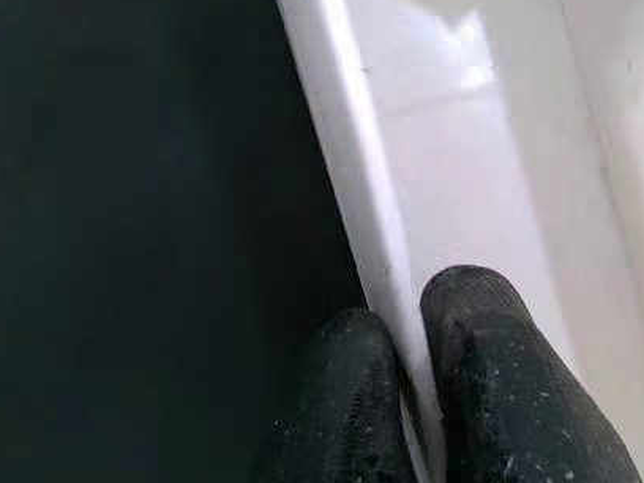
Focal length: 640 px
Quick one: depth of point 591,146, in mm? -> 163
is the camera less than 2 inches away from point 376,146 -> no
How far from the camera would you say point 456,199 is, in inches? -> 5.6
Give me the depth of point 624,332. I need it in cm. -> 15.8
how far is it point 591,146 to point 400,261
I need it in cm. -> 10.3
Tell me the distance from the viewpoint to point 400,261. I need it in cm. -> 8.4
